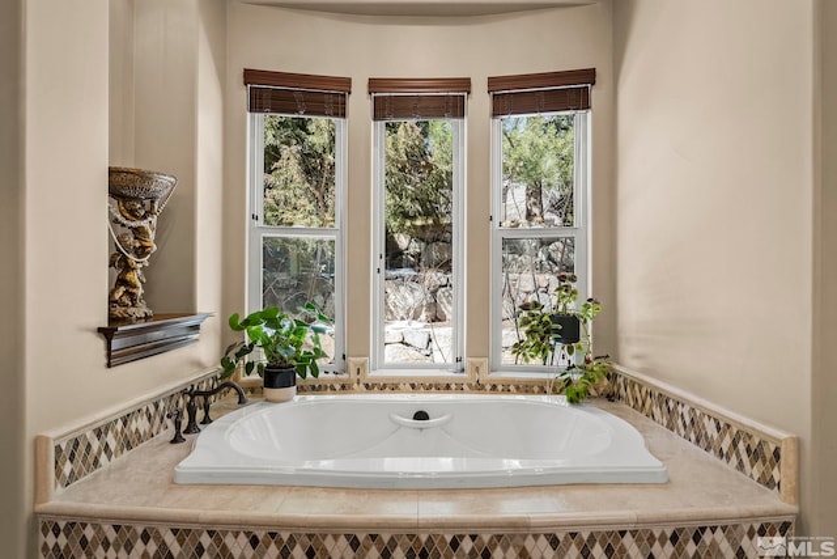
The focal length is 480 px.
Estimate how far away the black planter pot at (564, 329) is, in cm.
237.5
